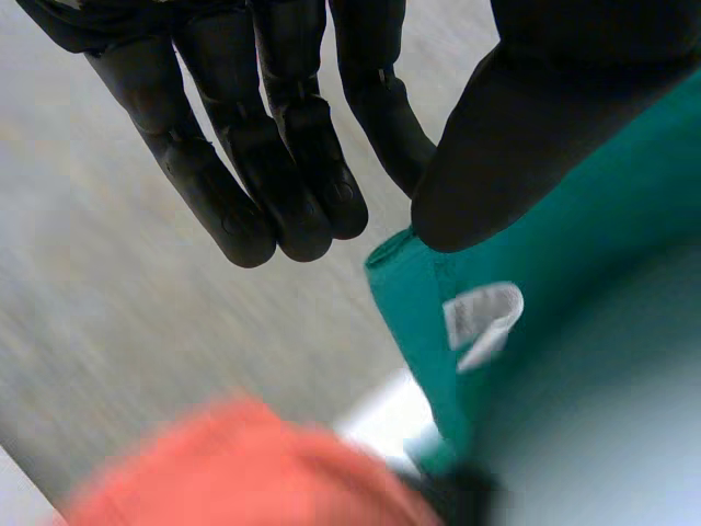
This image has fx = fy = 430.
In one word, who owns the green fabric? Unknown
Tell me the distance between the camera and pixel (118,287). Looks like 55.8 centimeters.
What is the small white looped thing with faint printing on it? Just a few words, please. A fabric label or tag
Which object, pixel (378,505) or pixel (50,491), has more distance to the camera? Pixel (50,491) is the more distant one.
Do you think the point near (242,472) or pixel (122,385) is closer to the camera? The point near (242,472), by the look of it.
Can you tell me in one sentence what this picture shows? A black robotic hand pinches the edge of a green fabric item with a white tag, above a blurry greyish surface with something orange-red in the foreground.
